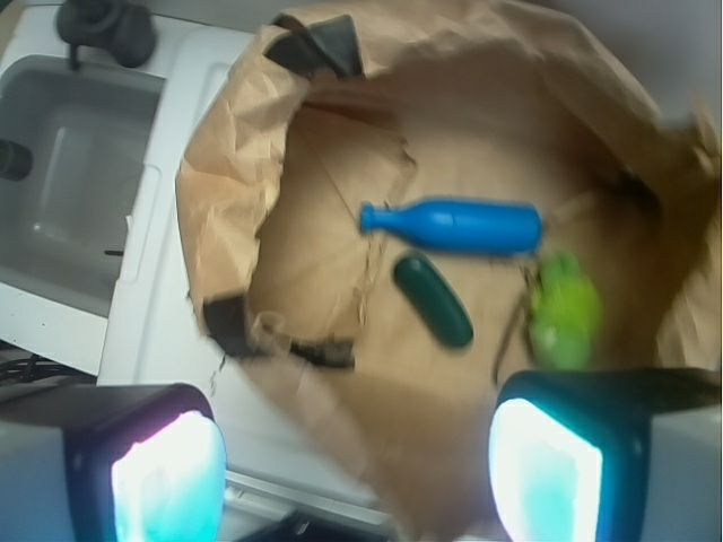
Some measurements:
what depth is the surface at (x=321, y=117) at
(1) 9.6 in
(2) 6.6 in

1

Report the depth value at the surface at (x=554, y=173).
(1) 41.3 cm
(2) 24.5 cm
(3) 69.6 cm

2

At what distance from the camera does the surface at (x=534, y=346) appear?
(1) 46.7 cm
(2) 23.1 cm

2

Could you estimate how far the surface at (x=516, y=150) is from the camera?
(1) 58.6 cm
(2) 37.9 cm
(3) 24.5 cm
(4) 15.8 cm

3

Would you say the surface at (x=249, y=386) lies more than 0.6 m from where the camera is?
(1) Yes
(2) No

2

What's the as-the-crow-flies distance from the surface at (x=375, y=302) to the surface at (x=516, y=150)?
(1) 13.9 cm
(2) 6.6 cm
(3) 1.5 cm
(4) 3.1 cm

1

